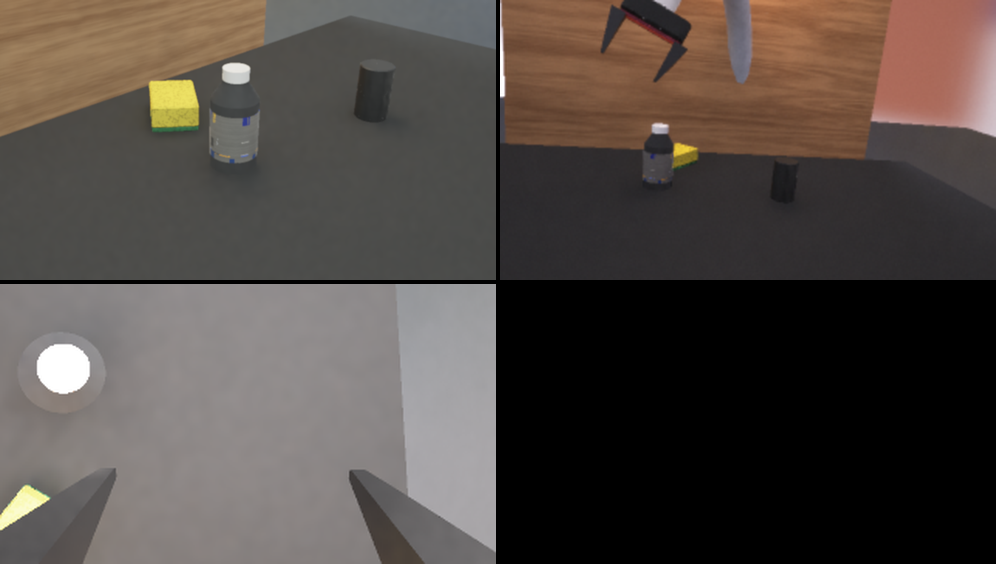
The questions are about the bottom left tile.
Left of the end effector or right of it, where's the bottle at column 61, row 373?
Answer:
Left, as far as I can tell.
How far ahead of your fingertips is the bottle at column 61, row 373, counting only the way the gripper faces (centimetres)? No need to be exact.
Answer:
I'd say 7cm.
